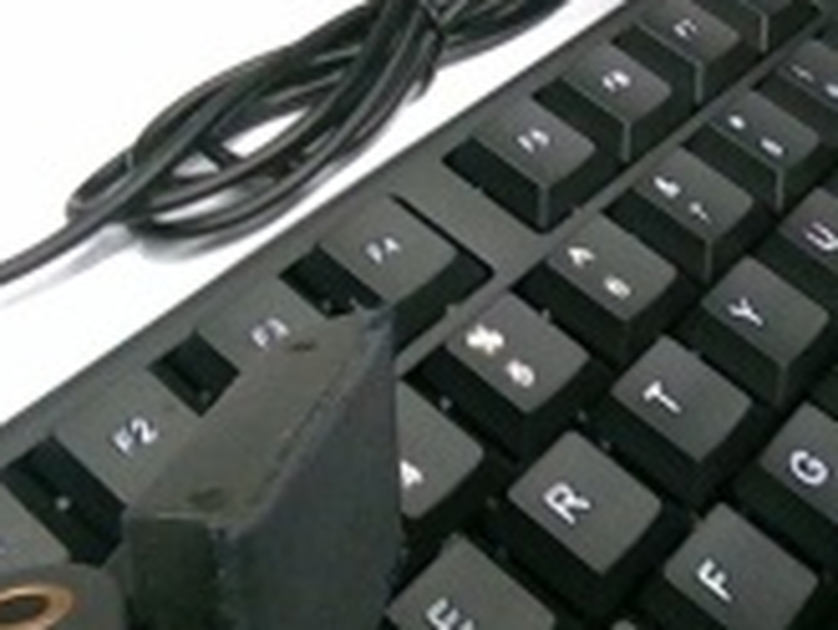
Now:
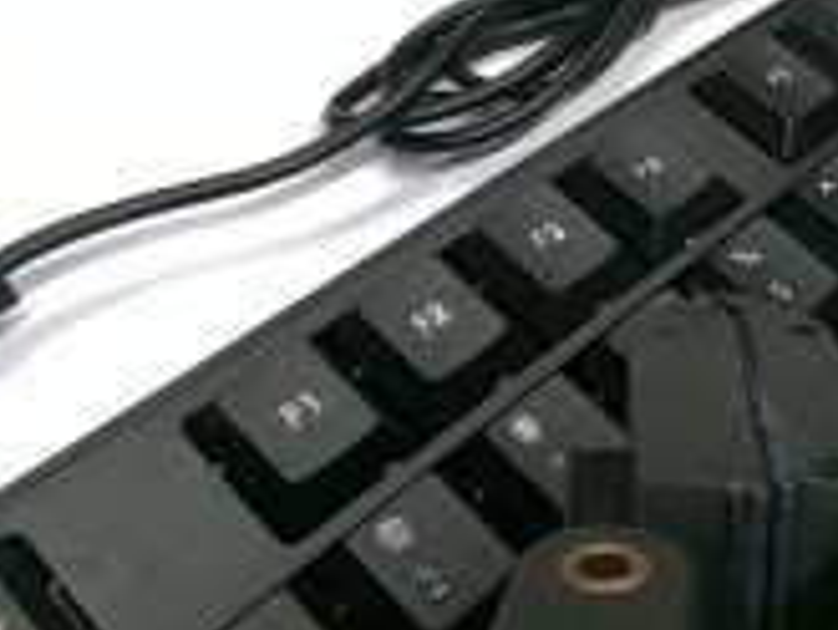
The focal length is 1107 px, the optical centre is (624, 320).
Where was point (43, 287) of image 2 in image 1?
out of view
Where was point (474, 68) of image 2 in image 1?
[229, 145]
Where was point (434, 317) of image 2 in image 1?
[138, 435]
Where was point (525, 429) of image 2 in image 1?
hidden
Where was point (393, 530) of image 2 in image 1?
out of view
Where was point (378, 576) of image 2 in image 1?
out of view
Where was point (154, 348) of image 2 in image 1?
out of view
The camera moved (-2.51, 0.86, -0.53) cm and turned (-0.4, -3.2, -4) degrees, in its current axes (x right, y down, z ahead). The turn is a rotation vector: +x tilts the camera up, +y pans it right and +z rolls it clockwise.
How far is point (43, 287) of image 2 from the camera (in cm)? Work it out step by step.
Same point in image 1: out of view, so can't triangulate
Depth by eye ≈ 14.9 cm
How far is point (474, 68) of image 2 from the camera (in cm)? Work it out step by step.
Same point in image 1: (229, 145)
Lens distortion: small
Corrected for the turn = (229, 145) rotated by (0.4, 3.2, 4) degrees = (310, 116)
Disparity in x = 310 - 474 = -164 px
Pixels from centre = 310 - 624 = -314 px
Depth = (focal length * move right - pixels from centre * move ahead) / disparity = (1107 * (-2.51) - (-314) * (-0.53)) / (-164) = (-2778.57 - 166.42) / (-164) = -2944.99 / (-164) = 18.0 cm
